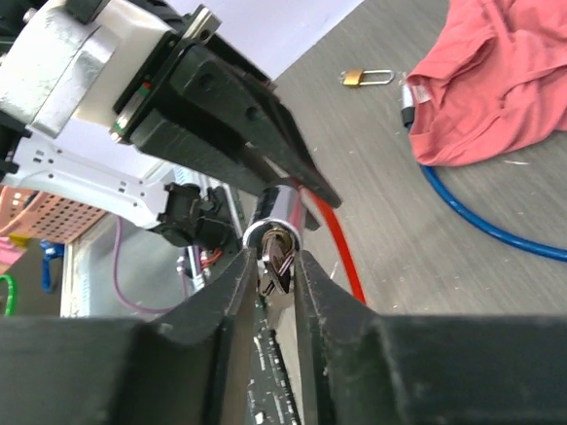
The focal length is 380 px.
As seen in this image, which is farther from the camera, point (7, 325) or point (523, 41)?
point (523, 41)

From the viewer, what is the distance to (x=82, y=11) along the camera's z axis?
0.128 meters

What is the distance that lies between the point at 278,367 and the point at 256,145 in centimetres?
40.3

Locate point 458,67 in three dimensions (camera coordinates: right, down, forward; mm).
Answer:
(216, -178, 467)

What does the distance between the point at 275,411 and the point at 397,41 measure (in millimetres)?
575

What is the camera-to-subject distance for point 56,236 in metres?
1.011

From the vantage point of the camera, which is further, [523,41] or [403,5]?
[403,5]

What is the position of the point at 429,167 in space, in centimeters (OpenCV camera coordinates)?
(18.5, -5.7, 48.3)

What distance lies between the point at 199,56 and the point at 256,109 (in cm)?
4.0

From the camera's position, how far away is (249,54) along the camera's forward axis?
75.8cm

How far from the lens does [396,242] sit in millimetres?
485

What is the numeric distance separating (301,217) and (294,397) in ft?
1.331

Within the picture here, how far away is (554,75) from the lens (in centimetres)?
39.4

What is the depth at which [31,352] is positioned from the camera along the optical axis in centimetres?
3.3

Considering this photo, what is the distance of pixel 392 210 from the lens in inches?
19.87

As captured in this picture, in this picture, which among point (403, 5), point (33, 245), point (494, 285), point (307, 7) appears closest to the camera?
point (494, 285)

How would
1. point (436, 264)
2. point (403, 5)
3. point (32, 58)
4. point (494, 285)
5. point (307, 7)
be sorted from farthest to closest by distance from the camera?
point (307, 7) > point (403, 5) > point (436, 264) > point (494, 285) > point (32, 58)

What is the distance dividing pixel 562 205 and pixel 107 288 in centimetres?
85.1

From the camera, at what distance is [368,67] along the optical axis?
0.618 m

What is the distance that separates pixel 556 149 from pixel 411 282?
0.213 meters

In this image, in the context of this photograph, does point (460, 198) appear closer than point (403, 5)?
Yes

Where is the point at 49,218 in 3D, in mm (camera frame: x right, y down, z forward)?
(-579, 14, 932)

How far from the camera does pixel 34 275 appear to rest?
115.7 cm
